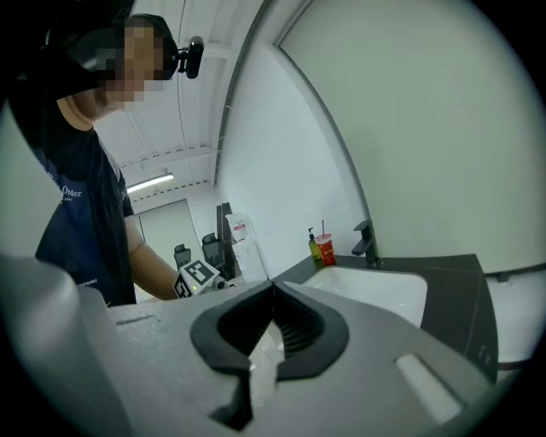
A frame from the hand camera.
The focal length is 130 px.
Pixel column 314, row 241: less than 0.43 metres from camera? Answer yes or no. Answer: no
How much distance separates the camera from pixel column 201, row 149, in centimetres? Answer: 219.1 centimetres
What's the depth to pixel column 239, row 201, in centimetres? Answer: 212.3 centimetres
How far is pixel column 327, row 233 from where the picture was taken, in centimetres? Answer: 72.8 centimetres
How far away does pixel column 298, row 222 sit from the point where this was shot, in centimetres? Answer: 94.5 centimetres
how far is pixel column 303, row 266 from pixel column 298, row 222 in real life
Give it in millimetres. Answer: 362 millimetres
